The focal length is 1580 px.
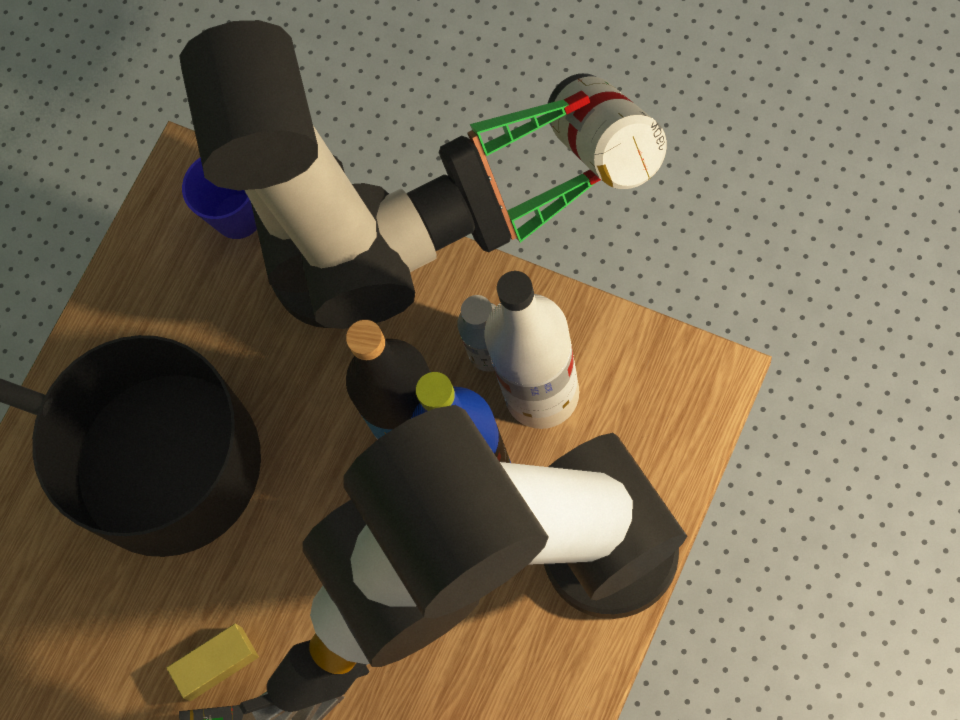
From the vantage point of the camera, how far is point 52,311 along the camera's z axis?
7.829 ft

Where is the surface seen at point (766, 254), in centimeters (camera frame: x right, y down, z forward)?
(41.4, -15.3, 228.6)

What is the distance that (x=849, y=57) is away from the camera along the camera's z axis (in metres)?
2.368

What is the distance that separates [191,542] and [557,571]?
0.364 m

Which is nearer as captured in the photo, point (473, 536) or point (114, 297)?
point (473, 536)

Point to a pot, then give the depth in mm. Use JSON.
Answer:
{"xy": [143, 445], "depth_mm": 1628}

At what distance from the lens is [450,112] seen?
2.415 m

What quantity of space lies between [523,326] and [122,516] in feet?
1.657

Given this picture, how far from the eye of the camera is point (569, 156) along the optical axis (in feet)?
7.774

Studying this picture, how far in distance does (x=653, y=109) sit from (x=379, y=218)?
101.0 cm

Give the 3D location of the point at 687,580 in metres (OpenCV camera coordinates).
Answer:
(0.283, 0.300, 2.152)

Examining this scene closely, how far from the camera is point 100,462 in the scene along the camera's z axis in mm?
1628

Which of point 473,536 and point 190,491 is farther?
point 190,491

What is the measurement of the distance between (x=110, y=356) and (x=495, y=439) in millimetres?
419

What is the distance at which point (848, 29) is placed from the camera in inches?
93.82

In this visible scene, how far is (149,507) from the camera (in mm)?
1606

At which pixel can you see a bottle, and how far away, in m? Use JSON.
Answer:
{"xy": [531, 354], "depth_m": 1.397}

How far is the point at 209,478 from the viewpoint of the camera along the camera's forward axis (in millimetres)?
1609

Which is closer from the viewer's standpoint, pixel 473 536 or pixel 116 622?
pixel 473 536
